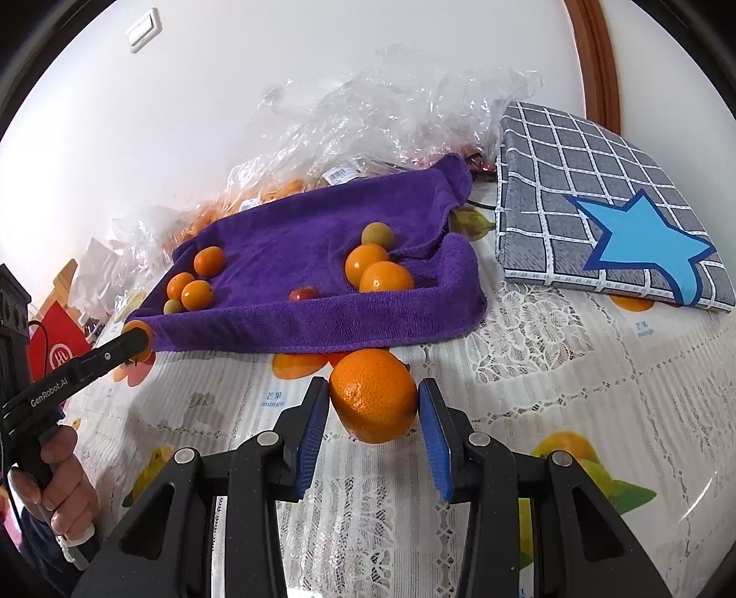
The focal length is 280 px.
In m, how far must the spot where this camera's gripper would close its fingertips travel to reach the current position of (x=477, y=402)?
0.05

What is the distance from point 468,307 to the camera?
156 mm

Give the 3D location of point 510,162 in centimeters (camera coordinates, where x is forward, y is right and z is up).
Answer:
(22.8, 13.6, 14.9)

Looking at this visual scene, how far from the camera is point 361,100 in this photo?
0.32 meters

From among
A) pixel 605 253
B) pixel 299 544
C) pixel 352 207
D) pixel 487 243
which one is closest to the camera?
pixel 299 544

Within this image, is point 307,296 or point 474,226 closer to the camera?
point 307,296

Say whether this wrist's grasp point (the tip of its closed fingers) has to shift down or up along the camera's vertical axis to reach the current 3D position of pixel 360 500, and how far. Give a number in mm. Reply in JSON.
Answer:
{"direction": "down", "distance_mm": 51}

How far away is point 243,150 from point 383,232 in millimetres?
356

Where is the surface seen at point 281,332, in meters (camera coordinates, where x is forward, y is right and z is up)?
(0.177, -0.059, -0.013)

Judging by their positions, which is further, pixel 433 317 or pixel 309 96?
pixel 309 96

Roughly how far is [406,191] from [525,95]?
228 mm

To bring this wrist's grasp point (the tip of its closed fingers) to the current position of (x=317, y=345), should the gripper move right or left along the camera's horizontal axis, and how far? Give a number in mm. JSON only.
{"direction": "left", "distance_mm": 36}

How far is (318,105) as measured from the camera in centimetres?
36.2

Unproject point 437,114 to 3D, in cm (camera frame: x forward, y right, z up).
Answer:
(26.9, 7.5, 23.4)

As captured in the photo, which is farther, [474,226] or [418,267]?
[474,226]

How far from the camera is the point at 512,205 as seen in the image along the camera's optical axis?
0.711 feet

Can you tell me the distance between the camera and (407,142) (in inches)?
12.78

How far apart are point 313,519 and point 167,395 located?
17.4 cm

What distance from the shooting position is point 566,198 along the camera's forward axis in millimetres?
206

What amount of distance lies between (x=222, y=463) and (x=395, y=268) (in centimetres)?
13.6

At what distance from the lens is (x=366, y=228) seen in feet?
0.77

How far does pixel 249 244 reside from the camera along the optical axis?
0.34 metres

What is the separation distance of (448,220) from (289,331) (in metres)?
0.14

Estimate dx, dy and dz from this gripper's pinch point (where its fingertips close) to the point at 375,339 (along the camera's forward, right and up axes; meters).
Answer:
(0.036, 0.000, 0.021)

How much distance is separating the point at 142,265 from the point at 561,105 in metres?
0.82

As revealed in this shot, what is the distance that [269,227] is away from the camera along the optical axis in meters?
0.35

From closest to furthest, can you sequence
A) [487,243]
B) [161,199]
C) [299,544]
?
[299,544]
[487,243]
[161,199]
